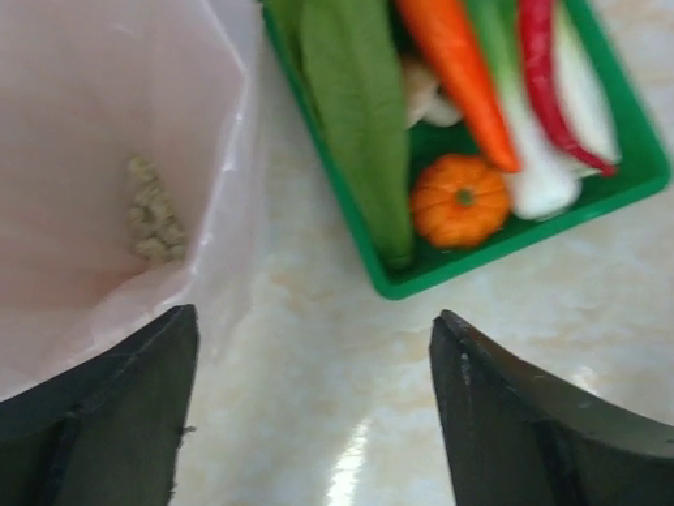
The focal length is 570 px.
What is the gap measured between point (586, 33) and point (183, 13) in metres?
0.346

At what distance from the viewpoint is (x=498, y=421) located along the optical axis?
95 millimetres

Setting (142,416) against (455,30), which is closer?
(142,416)

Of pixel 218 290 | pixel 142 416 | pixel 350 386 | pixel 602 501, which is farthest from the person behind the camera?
pixel 350 386

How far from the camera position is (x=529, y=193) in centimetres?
44.6

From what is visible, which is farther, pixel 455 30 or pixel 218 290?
pixel 455 30

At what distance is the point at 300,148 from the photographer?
1.684 ft

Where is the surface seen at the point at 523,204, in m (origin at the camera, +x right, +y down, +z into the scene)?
(0.146, -0.038, 0.449)

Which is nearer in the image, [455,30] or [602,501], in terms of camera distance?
[602,501]

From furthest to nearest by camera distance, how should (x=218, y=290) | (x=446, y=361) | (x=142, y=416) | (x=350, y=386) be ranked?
(x=350, y=386), (x=218, y=290), (x=446, y=361), (x=142, y=416)

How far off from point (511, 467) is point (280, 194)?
436 millimetres

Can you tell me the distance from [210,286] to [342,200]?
231 mm

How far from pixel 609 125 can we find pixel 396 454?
321mm

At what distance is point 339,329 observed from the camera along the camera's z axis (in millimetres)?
495

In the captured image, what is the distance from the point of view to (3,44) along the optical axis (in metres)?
0.305

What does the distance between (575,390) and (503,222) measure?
1.269 feet

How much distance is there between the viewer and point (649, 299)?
0.488m

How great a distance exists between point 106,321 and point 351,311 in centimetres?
29.7

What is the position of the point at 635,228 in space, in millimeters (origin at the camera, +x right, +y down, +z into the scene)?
(256, -21, 494)

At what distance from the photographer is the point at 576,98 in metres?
0.447

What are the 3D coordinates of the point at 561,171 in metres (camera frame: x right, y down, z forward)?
(0.173, -0.063, 0.443)

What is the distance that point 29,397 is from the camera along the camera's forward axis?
8.3 centimetres

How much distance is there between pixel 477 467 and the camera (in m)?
0.108
